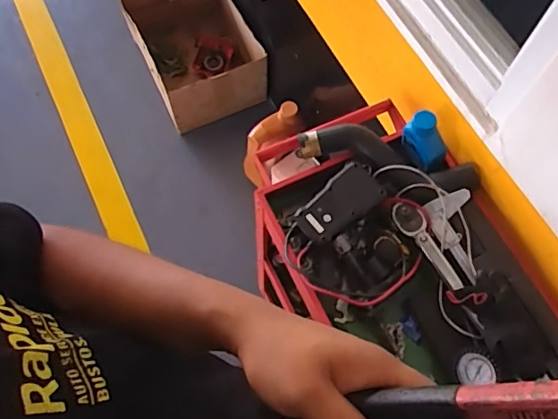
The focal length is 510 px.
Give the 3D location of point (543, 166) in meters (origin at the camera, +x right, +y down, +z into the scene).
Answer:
(0.373, -0.060, 0.729)

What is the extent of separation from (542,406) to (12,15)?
2.199 metres

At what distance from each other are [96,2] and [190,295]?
1.966 m

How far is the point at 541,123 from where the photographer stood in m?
0.696

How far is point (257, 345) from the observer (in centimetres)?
32.6

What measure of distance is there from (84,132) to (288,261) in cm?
130.4

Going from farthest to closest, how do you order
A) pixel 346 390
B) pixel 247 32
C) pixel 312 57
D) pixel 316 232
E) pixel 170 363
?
pixel 247 32 > pixel 312 57 > pixel 316 232 > pixel 170 363 > pixel 346 390

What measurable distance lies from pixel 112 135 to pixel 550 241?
1.609 metres

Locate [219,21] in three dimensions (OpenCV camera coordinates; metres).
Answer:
(-0.216, -0.682, 1.835)

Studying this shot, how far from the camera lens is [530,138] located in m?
0.726

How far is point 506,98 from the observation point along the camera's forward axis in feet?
2.440

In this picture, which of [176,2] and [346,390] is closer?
[346,390]

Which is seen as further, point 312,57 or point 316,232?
point 312,57

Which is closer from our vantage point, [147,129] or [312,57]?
[312,57]

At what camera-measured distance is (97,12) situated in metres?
2.001

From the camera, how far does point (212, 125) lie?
1844mm

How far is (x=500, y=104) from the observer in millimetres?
762

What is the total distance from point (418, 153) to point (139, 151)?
127.7 cm

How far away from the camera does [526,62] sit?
2.271 feet

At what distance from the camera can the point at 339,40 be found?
1.699 meters

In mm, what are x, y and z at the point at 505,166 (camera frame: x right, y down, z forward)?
(346, -65, 787)

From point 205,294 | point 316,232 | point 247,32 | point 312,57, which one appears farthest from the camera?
point 247,32

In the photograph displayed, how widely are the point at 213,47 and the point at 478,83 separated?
1.248 meters
